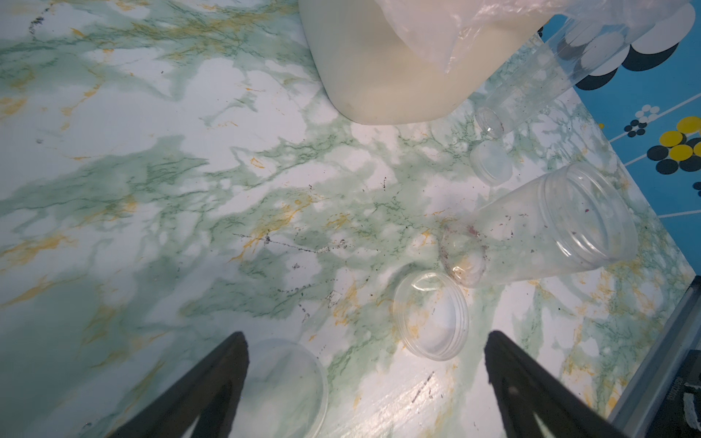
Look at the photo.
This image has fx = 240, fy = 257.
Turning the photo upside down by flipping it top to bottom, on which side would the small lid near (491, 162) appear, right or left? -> Right.
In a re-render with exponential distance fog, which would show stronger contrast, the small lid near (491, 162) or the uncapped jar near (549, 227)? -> The uncapped jar.
